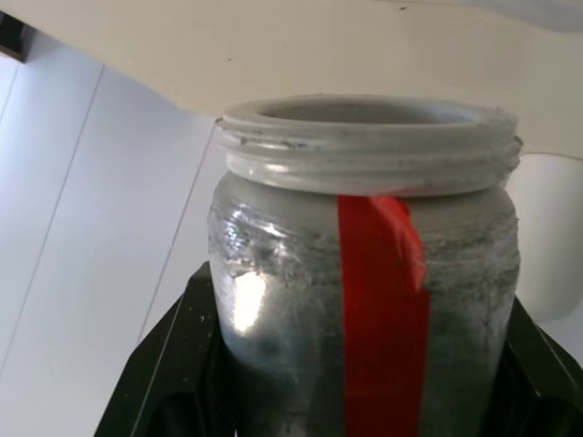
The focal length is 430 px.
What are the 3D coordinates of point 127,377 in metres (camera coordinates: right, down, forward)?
(-0.024, 0.023, 0.061)

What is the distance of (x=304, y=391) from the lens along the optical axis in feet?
0.19

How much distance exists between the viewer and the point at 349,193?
55mm

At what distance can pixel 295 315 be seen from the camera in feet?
0.18

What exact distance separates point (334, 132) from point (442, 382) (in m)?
0.04

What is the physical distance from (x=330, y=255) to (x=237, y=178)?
1.9cm

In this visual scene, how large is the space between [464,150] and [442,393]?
3.3 cm

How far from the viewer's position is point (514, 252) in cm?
6.1

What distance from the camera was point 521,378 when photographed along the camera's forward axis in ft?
0.19

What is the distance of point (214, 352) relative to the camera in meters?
0.06

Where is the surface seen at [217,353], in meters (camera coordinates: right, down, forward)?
(-0.011, 0.021, 0.064)

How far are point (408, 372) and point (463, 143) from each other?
0.103 feet

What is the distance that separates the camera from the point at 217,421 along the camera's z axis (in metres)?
0.06

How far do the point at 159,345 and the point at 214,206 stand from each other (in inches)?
0.89

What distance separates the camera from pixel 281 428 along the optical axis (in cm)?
6.2

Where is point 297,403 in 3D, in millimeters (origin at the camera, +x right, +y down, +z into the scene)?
(1, 26, 59)

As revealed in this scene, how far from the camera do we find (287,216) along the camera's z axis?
2.22 inches

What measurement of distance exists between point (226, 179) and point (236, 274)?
15mm
